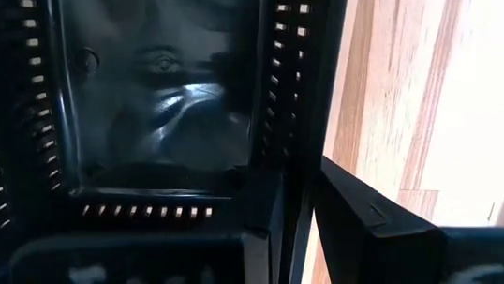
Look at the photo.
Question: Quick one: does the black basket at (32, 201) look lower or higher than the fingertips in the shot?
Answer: The black basket at (32, 201) is lower in the shot.

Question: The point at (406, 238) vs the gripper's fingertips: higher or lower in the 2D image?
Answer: In the 2D image, the point at (406, 238) appears lower than the gripper's fingertips.

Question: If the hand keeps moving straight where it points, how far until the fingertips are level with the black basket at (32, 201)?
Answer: 1.6 cm in the pointing direction.

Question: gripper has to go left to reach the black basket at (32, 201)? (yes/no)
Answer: yes

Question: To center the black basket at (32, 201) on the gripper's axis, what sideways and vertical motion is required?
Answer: You'd move 11.7 cm left and 2.7 cm down.

